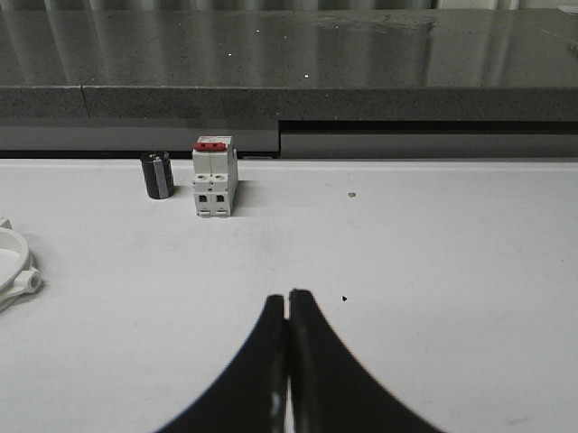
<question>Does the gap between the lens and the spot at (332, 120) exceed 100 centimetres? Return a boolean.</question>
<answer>false</answer>
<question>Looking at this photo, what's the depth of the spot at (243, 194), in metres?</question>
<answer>approximately 0.497 metres</answer>
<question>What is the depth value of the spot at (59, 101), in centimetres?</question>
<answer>approximately 52.9 centimetres</answer>
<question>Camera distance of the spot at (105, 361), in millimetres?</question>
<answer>approximately 307 millimetres</answer>
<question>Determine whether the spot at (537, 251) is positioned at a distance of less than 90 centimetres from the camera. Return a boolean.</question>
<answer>true</answer>
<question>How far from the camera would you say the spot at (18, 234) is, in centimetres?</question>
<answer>approximately 40.6 centimetres</answer>
